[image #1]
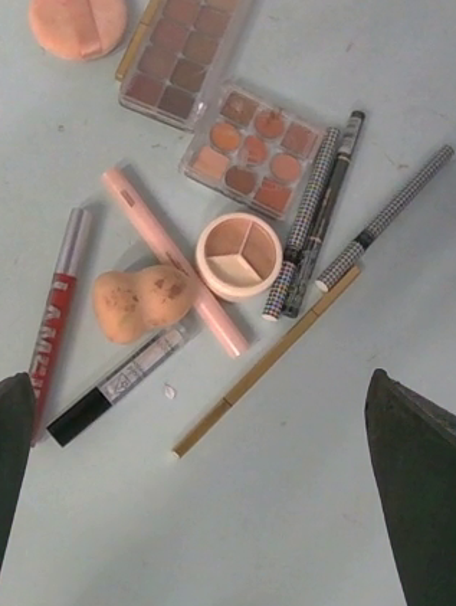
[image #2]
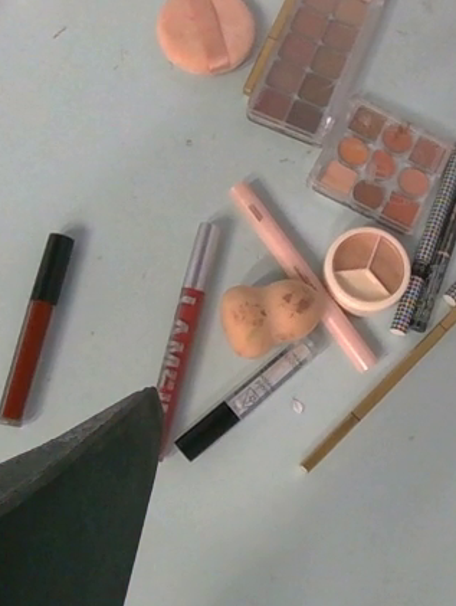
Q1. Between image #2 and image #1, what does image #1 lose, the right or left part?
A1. left

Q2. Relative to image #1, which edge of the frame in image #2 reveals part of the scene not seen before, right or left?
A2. left

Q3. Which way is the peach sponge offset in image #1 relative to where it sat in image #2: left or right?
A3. left

